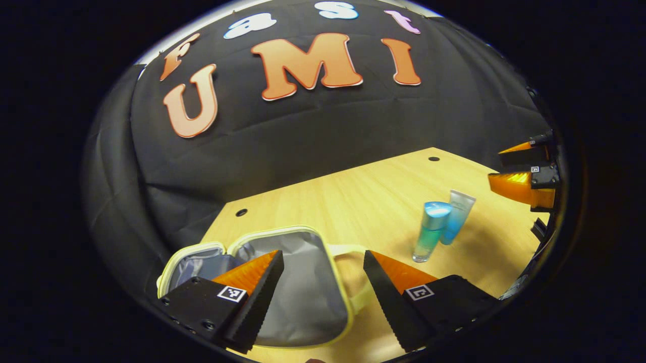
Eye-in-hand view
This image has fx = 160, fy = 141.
Comparing pixel (x=339, y=303) with pixel (x=255, y=104), the nearer to the camera is pixel (x=339, y=303).
Checking pixel (x=269, y=292) against pixel (x=221, y=178), the one with less depth is pixel (x=269, y=292).
Pixel (x=360, y=133) is at a depth of 647 millimeters.
The estimated distance from pixel (x=269, y=292) to pixel (x=339, y=303) is 204 millimeters.
